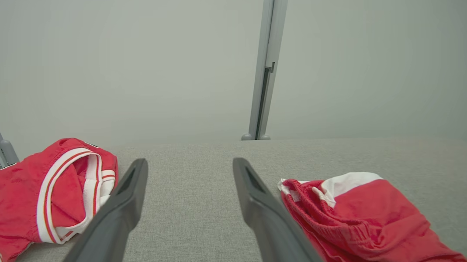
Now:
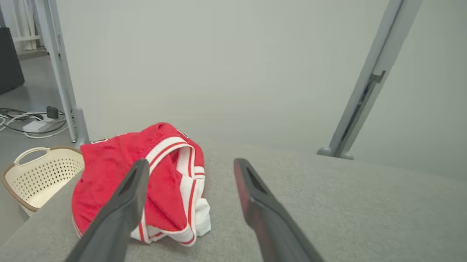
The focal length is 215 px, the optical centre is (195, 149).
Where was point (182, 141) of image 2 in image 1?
[86, 151]
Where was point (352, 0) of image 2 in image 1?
[235, 8]
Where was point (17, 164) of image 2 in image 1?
out of view
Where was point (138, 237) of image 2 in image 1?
[50, 240]
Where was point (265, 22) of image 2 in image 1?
[168, 34]
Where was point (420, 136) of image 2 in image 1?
[316, 110]
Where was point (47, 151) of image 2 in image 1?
out of view
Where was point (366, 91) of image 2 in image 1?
[265, 81]
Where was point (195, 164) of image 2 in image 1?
[103, 168]
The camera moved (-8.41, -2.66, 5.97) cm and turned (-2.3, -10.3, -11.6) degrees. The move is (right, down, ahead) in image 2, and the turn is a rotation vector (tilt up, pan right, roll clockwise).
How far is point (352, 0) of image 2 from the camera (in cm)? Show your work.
In image 1: (235, 8)
Lens distortion: too large to triangulate
Depth ~ 51.7 cm
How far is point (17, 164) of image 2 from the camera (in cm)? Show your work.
In image 1: out of view, so can't triangulate
Depth ~ 70.4 cm
